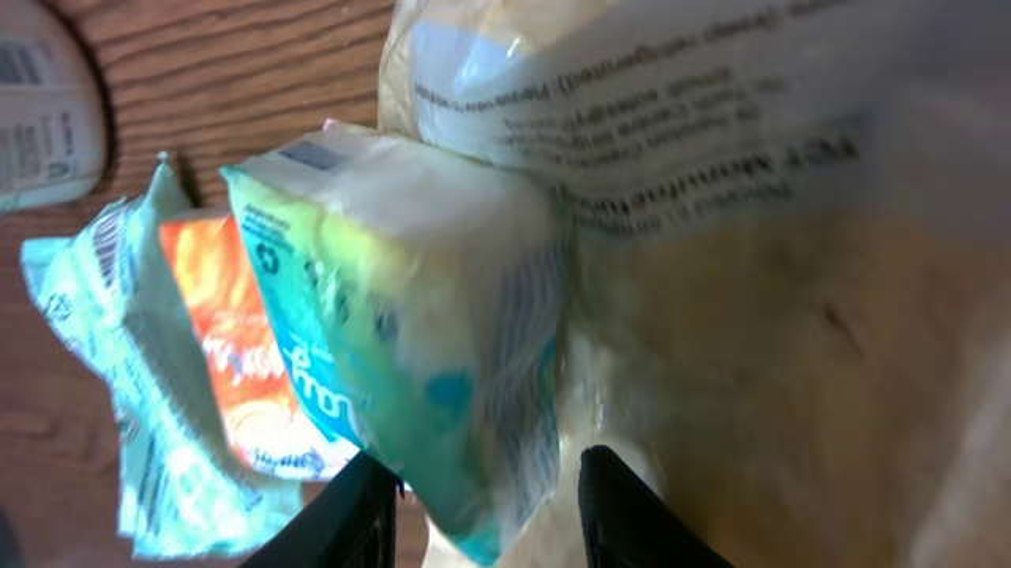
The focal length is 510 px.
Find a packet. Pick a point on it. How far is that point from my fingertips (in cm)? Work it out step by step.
Where the fingertips would meet: at (500, 469), depth ~ 9.5 cm
Packet: at (278, 444), depth ~ 13.5 cm
Ahead = object depth - fingertip depth = 13.5 - 9.5 = 4.0 cm
Right of the fingertips ~ -5.9 cm
Down from the fingertips ~ 0.8 cm
Total distance = sqrt(ahead**2 + right**2 + down**2) = sqrt(4.0**2 + (-5.9)**2 + 0.8**2) = 7.2 cm
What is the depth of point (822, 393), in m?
0.098
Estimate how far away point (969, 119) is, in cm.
7.9
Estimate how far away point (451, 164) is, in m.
0.100
